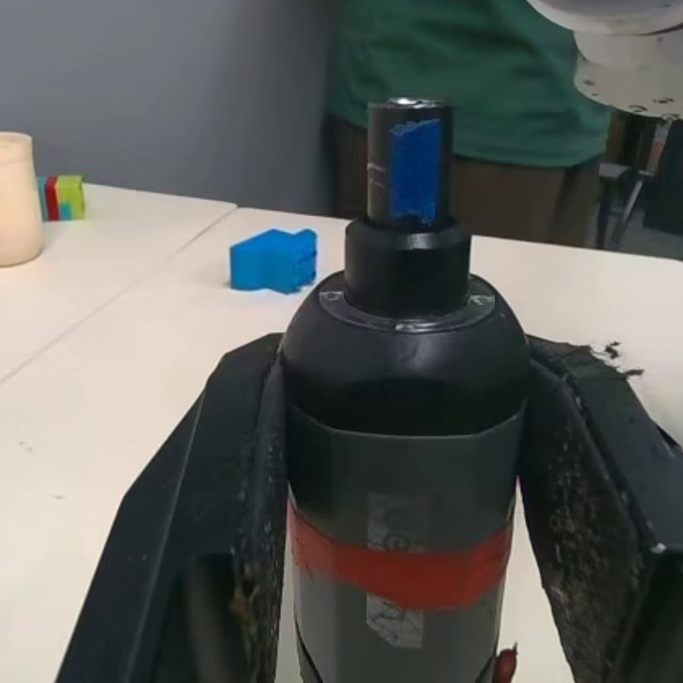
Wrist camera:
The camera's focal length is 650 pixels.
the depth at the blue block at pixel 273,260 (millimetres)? Approx. 454 millimetres.
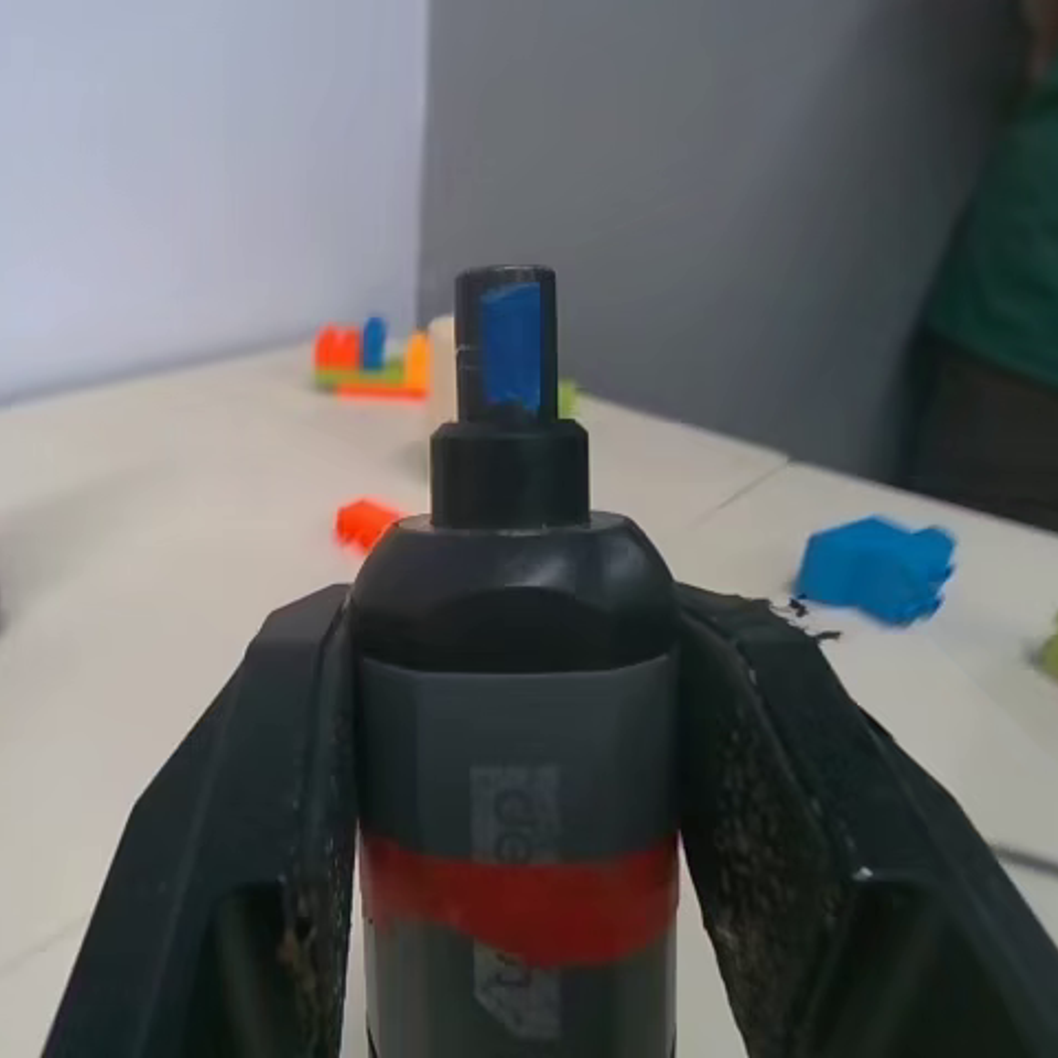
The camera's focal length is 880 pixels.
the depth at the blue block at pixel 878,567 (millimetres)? Approx. 386 millimetres.
